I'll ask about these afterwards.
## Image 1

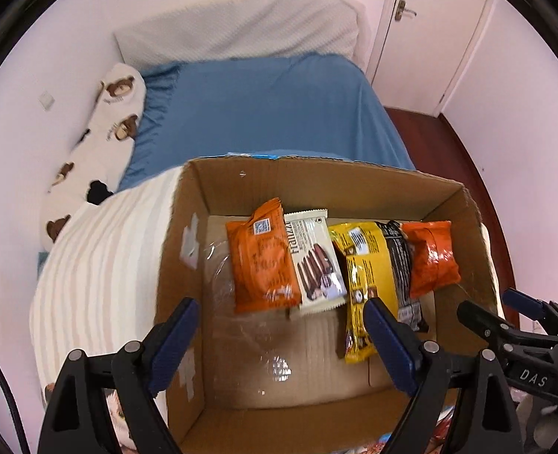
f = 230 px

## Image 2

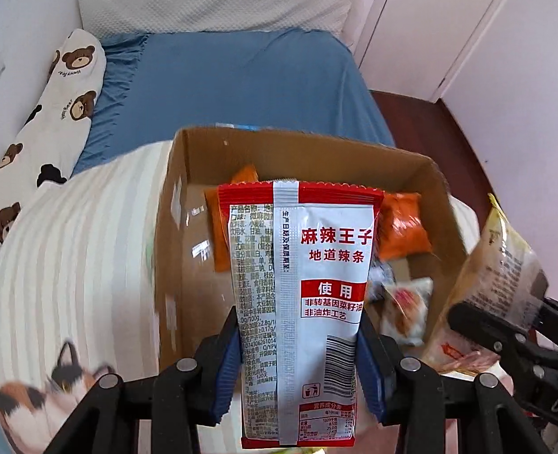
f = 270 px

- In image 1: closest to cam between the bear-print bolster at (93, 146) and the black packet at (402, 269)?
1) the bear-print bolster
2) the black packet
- 2)
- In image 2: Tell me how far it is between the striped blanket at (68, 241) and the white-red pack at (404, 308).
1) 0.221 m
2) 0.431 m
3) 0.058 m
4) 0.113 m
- 2)
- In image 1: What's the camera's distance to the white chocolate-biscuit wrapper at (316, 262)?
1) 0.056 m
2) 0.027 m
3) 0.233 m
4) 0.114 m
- 3)
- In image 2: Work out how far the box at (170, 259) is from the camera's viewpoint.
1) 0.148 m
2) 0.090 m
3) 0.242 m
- 3)
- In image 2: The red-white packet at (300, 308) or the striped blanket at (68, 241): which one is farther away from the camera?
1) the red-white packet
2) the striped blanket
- 2)
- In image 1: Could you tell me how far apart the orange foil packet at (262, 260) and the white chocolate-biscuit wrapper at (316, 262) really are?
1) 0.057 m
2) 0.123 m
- 1)
